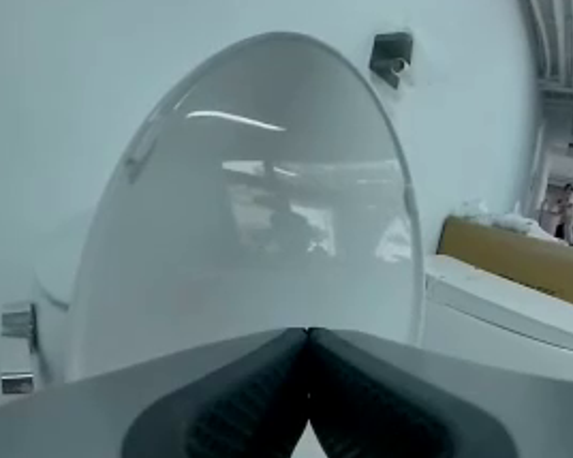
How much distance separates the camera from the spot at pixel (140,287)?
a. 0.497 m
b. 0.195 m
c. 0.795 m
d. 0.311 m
b.
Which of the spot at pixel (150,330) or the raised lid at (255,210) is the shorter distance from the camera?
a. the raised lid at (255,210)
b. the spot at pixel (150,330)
b.
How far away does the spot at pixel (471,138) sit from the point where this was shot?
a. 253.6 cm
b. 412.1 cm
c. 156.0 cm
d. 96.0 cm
c.
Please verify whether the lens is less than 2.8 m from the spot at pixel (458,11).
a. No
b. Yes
b.
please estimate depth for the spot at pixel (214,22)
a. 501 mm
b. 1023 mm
a.
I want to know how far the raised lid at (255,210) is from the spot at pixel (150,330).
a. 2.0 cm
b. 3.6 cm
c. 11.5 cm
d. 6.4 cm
c.
